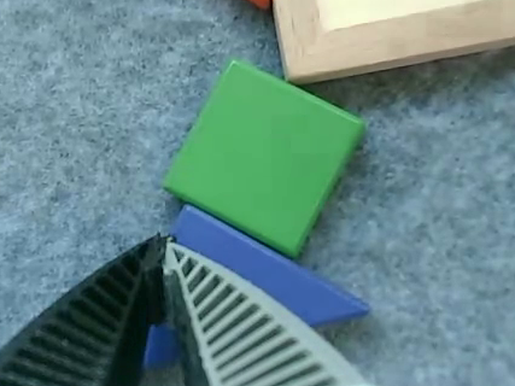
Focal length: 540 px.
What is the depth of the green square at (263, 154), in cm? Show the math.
True size ≈ 3.5 cm
Edge pixels: (197, 120), (331, 190)
Size in pixels = √((331 − 197)² + (190 − 120)²) = 151 px
Distance from the camera = focal length × true size / size in pixels = 540 × 3.5 / 151 = 12.5 cm
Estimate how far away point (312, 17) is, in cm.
12.7
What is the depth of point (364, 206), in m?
0.13
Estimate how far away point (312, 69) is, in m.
0.13
